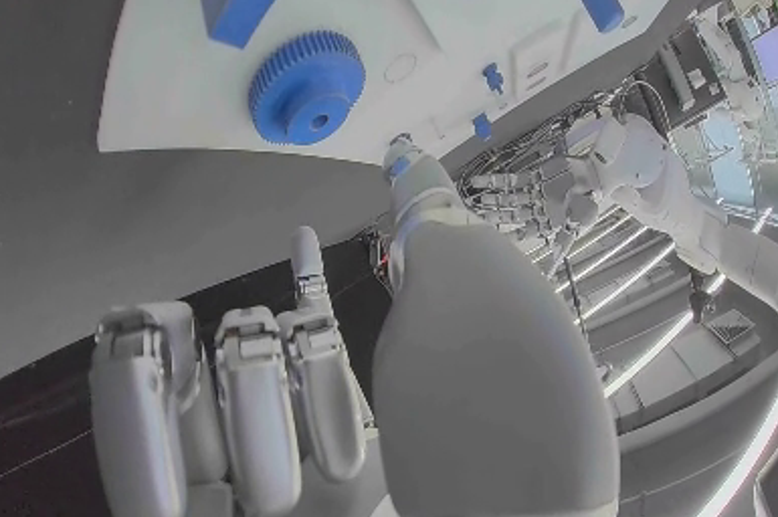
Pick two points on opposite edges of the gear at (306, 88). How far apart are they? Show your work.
Physical size ≈ 5.9 cm
Endpoints: (260, 135), (353, 42)
Size in pixels = √((353 - 260)² + (135 - 42)²) = 132 px
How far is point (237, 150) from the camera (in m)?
0.149
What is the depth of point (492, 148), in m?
0.566
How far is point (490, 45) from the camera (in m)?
0.167
